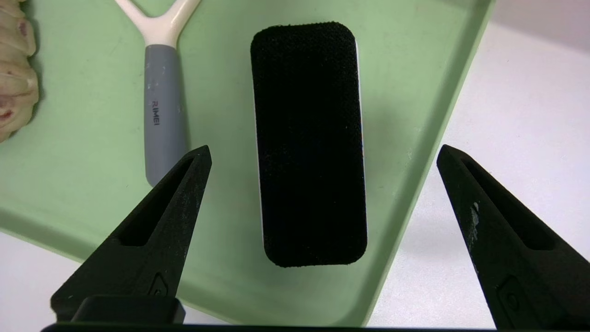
length estimate for the black-topped brush ... 5.0 in
grip width for the black-topped brush ... 2.2 in
Distance (the black-topped brush at pixel (309, 91), the grey handle at pixel (159, 115)) ... 3.3 in
